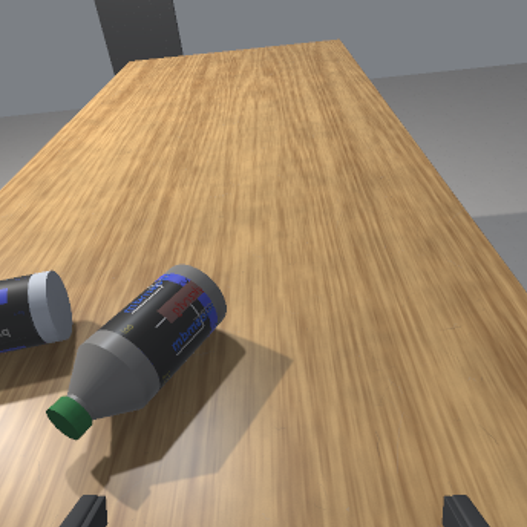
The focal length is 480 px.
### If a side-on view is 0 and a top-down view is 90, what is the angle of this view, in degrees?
34 deg

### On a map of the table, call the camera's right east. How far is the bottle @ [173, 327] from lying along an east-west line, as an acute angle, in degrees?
60 deg

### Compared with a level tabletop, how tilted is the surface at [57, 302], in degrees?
90 deg

